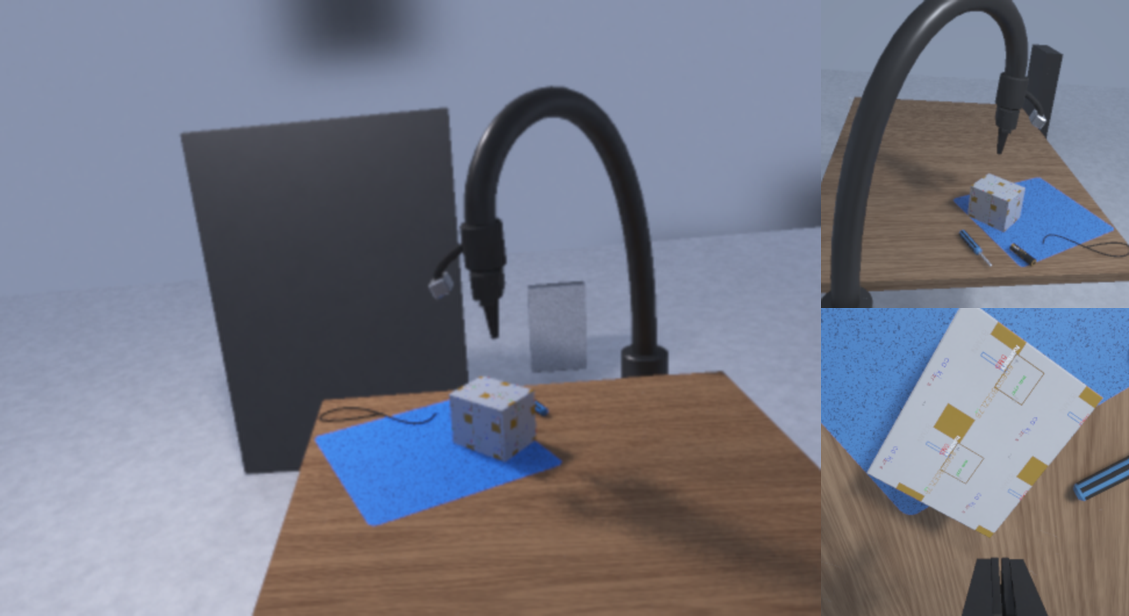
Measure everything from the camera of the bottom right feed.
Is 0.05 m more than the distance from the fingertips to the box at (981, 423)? No
